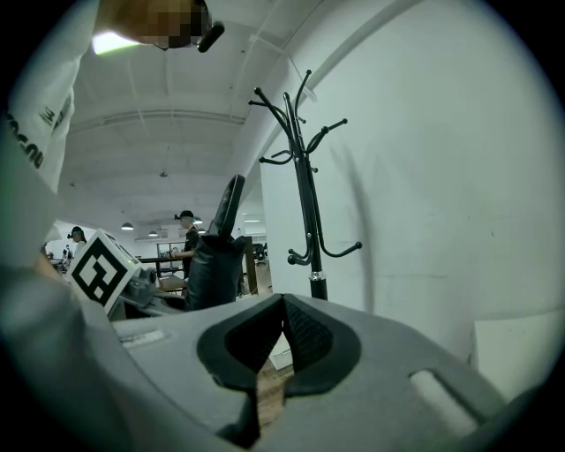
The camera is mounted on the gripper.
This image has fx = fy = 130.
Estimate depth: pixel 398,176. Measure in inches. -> Roughly 15.6in
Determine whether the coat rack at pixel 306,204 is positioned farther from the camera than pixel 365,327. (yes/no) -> Yes
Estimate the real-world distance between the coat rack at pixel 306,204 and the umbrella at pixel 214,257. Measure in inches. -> Roughly 12.5in
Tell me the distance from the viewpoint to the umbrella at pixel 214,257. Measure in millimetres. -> Roughly 153mm
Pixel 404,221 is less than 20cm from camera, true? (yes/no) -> No
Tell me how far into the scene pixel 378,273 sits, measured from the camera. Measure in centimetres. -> Roughly 47.9cm
